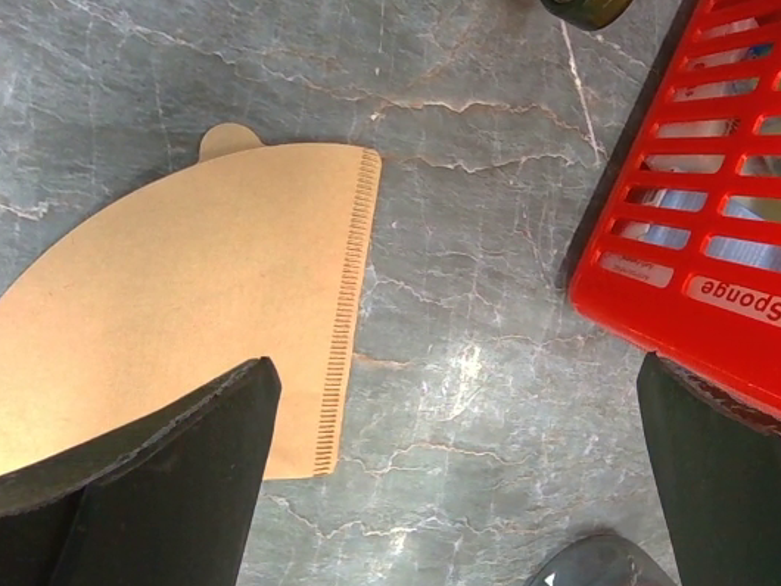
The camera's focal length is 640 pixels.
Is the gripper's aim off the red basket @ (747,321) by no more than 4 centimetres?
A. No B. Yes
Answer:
A
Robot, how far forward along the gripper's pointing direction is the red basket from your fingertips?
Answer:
2.8 centimetres
